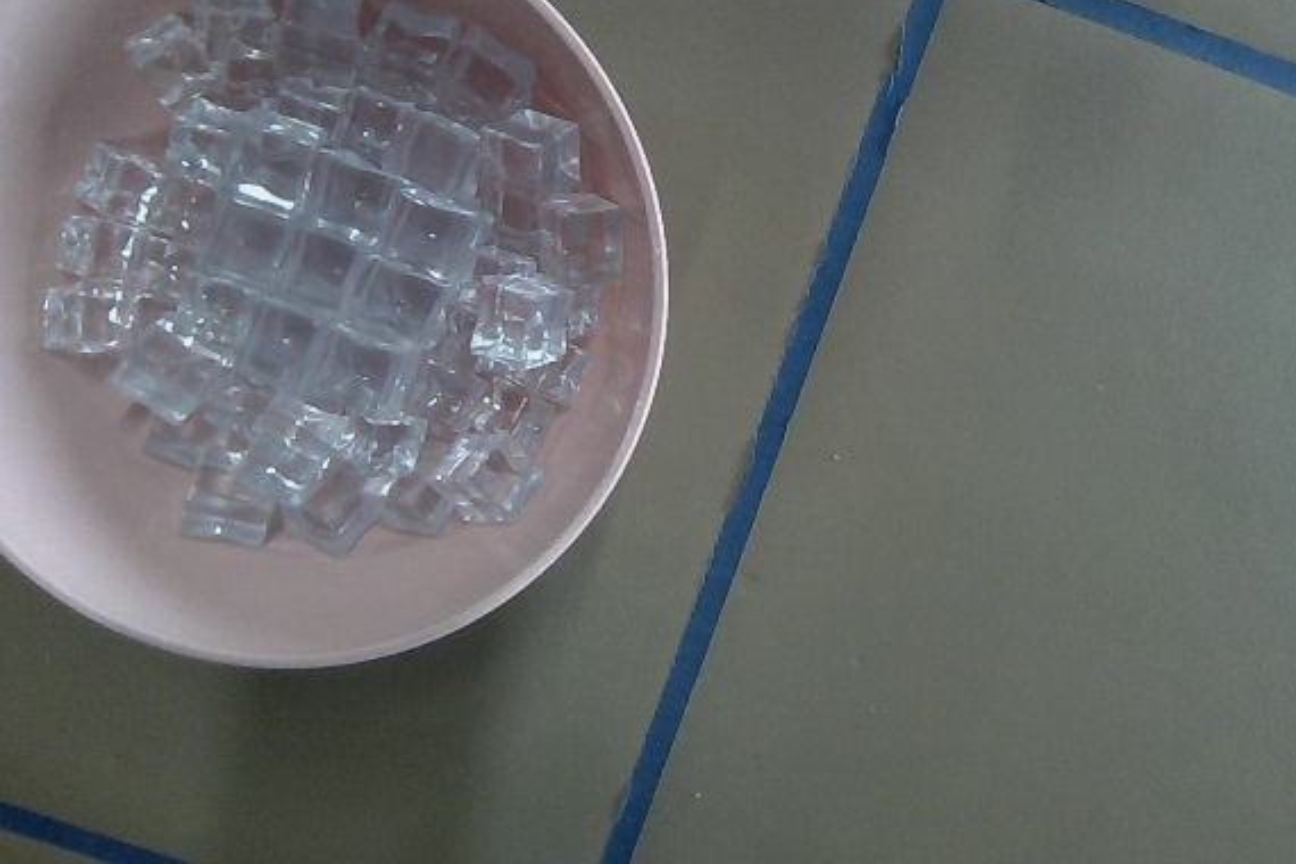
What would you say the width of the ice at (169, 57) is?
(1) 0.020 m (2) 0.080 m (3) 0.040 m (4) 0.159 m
1
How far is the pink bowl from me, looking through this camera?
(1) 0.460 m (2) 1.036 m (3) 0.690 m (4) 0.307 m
4
